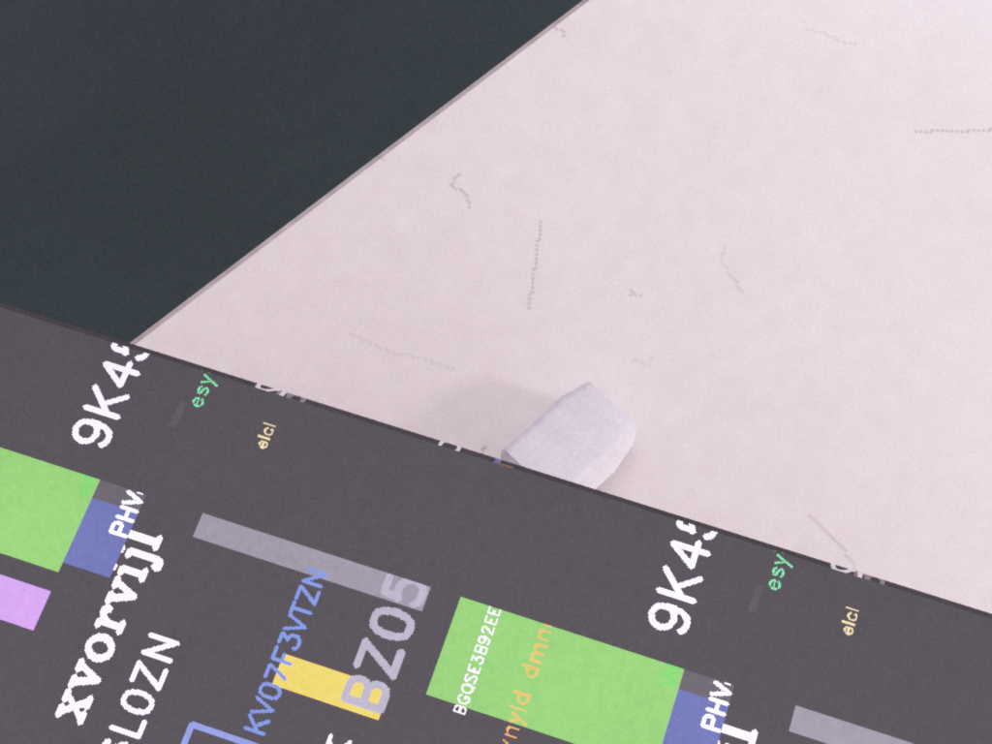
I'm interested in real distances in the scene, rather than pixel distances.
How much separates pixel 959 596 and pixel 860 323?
0.058 meters

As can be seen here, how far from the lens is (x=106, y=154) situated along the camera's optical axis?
2.390 ft

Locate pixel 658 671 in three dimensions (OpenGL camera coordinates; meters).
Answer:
(0.015, -0.028, -0.173)

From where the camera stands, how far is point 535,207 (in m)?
0.381

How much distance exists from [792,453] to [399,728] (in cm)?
20.1

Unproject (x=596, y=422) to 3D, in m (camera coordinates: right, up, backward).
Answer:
(0.019, -0.009, -0.347)

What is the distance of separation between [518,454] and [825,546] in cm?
6.1

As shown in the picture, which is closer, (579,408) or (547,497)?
(547,497)

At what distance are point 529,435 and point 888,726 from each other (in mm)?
179

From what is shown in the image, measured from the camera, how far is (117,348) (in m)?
0.186

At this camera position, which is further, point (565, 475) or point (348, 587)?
point (565, 475)

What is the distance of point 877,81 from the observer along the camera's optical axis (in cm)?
39.5

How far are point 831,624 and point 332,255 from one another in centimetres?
21.7

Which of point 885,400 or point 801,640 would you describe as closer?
point 801,640

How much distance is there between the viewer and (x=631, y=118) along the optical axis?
1.281 ft

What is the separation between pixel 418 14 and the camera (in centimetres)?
82.5

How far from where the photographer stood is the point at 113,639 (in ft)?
0.569

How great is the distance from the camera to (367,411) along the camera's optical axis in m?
0.362

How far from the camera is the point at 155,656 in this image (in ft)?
0.567

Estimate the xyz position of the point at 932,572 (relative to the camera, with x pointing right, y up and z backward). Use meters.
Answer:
(0.082, -0.038, -0.350)
